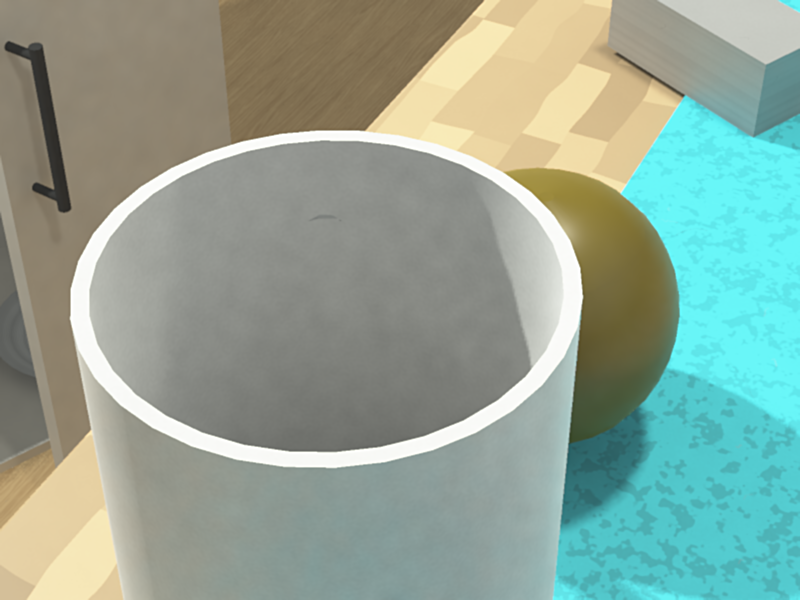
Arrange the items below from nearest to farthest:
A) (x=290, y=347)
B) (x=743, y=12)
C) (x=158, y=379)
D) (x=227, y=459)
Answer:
(x=227, y=459) < (x=158, y=379) < (x=290, y=347) < (x=743, y=12)

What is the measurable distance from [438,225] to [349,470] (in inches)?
3.14

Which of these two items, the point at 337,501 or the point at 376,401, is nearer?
the point at 337,501

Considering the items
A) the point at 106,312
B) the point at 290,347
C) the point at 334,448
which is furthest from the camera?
the point at 334,448

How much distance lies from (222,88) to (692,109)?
1027 mm

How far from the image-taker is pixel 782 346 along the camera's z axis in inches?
16.51

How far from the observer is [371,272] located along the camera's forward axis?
0.318 metres

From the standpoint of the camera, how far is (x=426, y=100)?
0.509 meters

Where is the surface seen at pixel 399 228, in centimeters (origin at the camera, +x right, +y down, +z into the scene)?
(0.0, -1.4, 30.9)

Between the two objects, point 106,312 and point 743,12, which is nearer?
point 106,312

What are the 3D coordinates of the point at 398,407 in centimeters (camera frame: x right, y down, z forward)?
(0.0, 2.3, 34.2)

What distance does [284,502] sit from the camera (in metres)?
0.242

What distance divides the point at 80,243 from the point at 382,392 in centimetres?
108.1

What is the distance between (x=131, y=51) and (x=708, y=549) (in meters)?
1.058

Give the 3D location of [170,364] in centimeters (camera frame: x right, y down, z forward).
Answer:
(-4.5, 1.3, 31.2)

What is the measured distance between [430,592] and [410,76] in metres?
1.908

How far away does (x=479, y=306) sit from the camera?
0.310 m

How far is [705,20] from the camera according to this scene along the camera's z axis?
490 mm

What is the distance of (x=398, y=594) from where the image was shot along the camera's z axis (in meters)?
0.259

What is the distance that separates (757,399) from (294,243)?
0.488 ft

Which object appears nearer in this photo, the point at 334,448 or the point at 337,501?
the point at 337,501

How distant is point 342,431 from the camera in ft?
1.147

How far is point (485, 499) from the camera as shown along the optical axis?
0.254m
